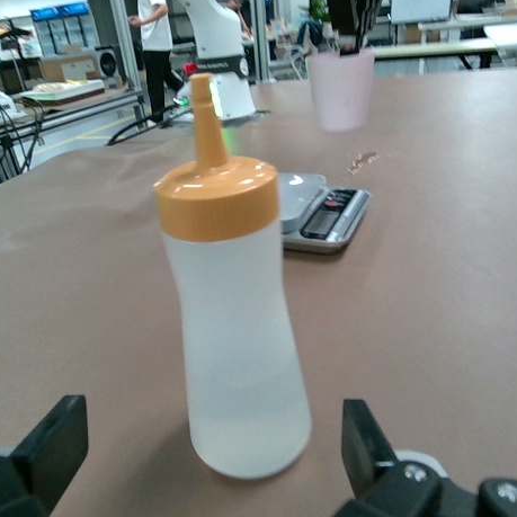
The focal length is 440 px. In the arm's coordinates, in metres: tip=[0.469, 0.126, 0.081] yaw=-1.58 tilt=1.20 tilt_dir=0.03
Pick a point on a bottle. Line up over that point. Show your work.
Bottle: pixel (217, 202)
Spot straight below the gripper: below the picture
Offset right in the picture ≈ 0.009 m
Offset up in the picture ≈ 0.036 m
Picture right, in the arm's axes = (cos(yaw), sin(yaw)) = (cos(-1.58), sin(-1.58)) = (-0.009, -1.000)
Picture up, in the arm's axes = (-sin(yaw), cos(yaw)) = (1.000, -0.009)
Move = offset right × picture right + offset up × picture up = 0.009 × (-0.009, -1.000) + 0.036 × (1.000, -0.009) = (0.036, -0.009) m
Target = tip + move = (0.469, 0.126) + (0.036, -0.009) = (0.505, 0.117) m
Length of the move = √(0.036² + (-0.009)²) = 0.037 m
Lined up already (within 0.02 m)? 0.037 ≥ 0.02, so no
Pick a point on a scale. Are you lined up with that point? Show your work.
Scale: pixel (320, 215)
Spot straight below the gripper: below the picture
Offset right in the picture ≈ 0.087 m
Offset up in the picture ≈ 0.315 m
Picture right, in the arm's axes = (cos(yaw), sin(yaw)) = (cos(-1.58), sin(-1.58)) = (-0.009, -1.000)
Picture up, in the arm's axes = (-sin(yaw), cos(yaw)) = (1.000, -0.009)
Move = offset right × picture right + offset up × picture up = 0.087 × (-0.009, -1.000) + 0.315 × (1.000, -0.009) = (0.314, -0.090) m
Target = tip + move = (0.469, 0.126) + (0.314, -0.090) = (0.783, 0.036) m
Length of the move = √(0.314² + (-0.090)²) = 0.327 m
Lined up (within 0.02 m)? 0.327 ≥ 0.02, so no
